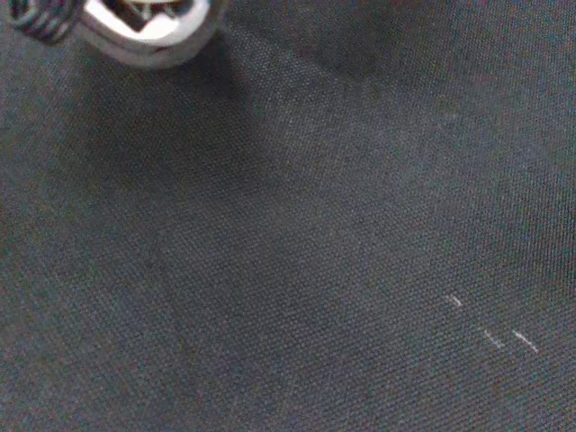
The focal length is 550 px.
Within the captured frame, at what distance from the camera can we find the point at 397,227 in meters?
0.112

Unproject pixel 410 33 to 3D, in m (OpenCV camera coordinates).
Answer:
(0.029, -0.044, 0.133)

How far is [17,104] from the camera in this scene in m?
0.116

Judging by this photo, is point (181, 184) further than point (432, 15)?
No

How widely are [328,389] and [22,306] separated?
57 mm

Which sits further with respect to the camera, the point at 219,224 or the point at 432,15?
the point at 432,15

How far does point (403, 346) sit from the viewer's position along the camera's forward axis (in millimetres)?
103

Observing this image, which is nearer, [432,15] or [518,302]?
[518,302]

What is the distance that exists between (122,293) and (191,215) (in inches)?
0.78

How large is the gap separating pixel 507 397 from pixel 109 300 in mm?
74

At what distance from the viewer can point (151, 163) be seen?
0.372ft

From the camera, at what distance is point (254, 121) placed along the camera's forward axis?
119mm

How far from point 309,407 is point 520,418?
38 mm

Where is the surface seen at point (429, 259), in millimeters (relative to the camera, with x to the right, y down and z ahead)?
(28, 9, 110)

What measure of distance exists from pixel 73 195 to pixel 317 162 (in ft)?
0.163

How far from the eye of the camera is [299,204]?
11.2 centimetres

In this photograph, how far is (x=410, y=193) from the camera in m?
0.116

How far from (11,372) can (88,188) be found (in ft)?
0.119

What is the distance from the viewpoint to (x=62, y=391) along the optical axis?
9.4cm

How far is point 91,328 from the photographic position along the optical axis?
3.90 inches

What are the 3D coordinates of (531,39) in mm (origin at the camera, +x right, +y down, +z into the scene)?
(59, -43, 135)
